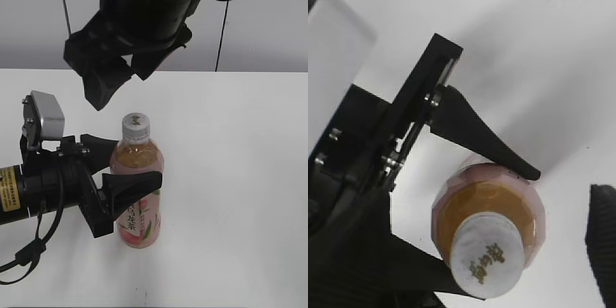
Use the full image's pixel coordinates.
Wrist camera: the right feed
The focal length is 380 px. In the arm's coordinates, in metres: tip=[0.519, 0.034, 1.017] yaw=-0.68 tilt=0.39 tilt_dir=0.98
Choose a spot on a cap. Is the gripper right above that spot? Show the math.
Cap: pixel (485, 257)
Spot straight below the gripper: (494, 178)
Offset right in the picture ≈ -0.003 m
Offset up in the picture ≈ -0.023 m
Picture right, in the arm's axes = (cos(yaw), sin(yaw)) = (cos(-0.68), sin(-0.68)) = (0.778, -0.629)
Picture up, in the arm's axes = (-sin(yaw), cos(yaw)) = (0.629, 0.778)
Move = offset right · picture right + offset up · picture up = -0.003 · (0.778, -0.629) + (-0.023) · (0.629, 0.778) = (-0.017, -0.016) m
Goal = tip + move = (0.519, 0.034) + (-0.017, -0.016) = (0.502, 0.018) m
Length of the move = √((-0.017)² + (-0.016)²) = 0.023 m
Lined up (within 0.02 m)? 0.023 ≥ 0.02, so no
